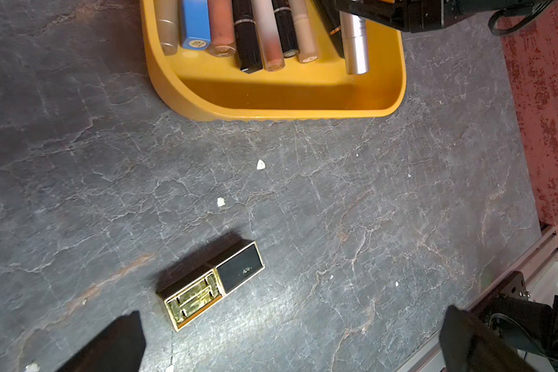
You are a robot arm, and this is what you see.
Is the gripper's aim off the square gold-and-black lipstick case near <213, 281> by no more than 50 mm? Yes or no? No.
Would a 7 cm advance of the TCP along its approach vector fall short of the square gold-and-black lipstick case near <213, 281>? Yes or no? Yes.
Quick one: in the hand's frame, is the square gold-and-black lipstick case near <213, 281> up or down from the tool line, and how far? 95 mm down.
